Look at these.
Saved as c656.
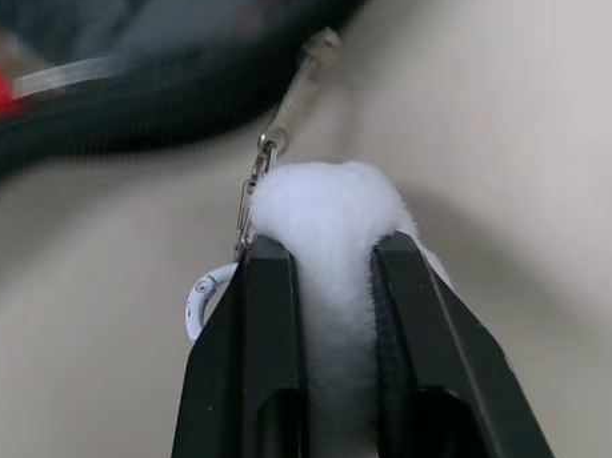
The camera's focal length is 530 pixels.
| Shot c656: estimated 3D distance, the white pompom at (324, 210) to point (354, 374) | 2.4 centimeters |
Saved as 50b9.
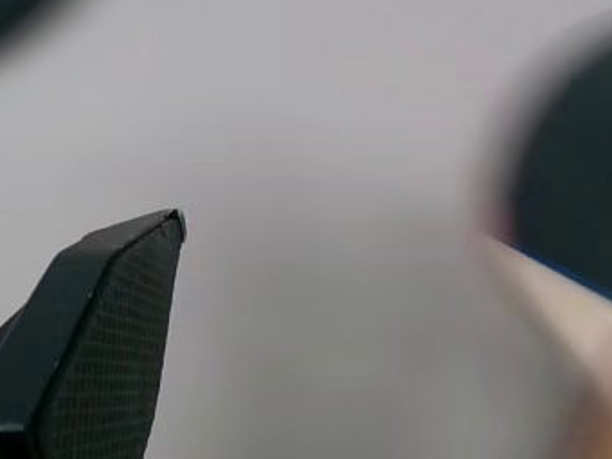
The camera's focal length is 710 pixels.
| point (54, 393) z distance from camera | 6.5 centimeters |
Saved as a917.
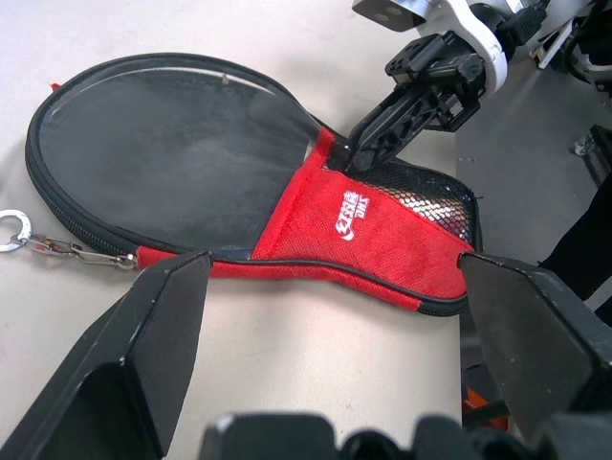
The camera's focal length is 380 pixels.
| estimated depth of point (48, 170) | 17.8 centimeters |
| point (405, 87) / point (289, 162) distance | 8.7 centimeters |
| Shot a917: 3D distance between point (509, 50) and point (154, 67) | 22.2 centimeters |
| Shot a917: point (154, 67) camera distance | 23.4 centimeters |
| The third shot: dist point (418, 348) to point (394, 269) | 4.5 centimeters |
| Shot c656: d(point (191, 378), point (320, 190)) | 3.5 centimeters |
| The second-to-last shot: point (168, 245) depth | 10.4 centimeters |
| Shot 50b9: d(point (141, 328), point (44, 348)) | 2.1 centimeters |
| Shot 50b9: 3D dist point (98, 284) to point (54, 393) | 1.4 centimeters |
